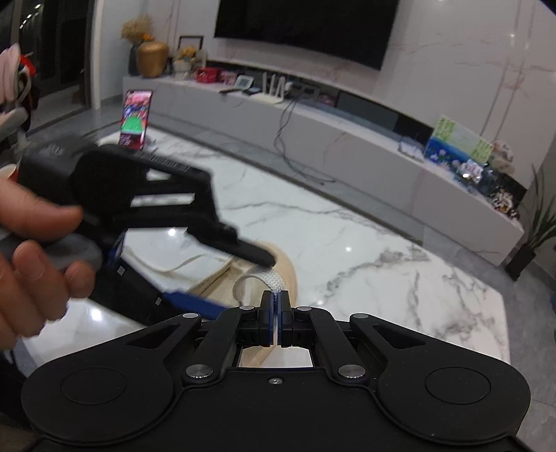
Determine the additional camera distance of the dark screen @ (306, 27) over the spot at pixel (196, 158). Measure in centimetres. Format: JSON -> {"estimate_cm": 57.5}
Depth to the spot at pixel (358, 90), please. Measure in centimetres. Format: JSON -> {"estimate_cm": 134.1}
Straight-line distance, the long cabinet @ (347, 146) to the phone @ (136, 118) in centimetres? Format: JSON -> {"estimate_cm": 113.0}
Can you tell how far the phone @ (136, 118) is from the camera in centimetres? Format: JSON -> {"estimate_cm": 48.8}
